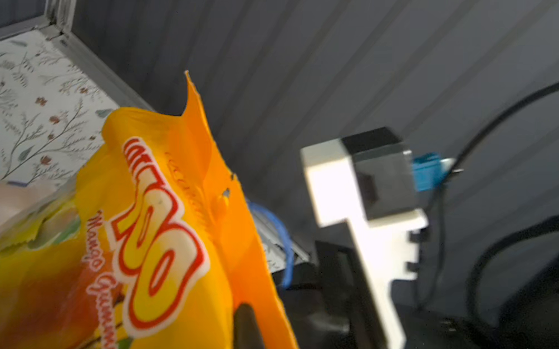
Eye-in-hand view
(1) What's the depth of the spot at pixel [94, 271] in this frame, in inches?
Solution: It's roughly 3.9 in from the lens.
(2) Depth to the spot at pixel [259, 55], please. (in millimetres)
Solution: Approximately 572 mm.
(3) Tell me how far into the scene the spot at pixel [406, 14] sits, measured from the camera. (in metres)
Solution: It's 0.460 m away.
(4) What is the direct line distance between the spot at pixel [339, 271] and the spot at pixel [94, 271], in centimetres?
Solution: It comes to 15.4 cm.
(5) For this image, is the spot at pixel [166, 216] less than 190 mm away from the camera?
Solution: yes
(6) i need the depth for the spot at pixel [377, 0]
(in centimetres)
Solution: Looks like 46.3 cm.
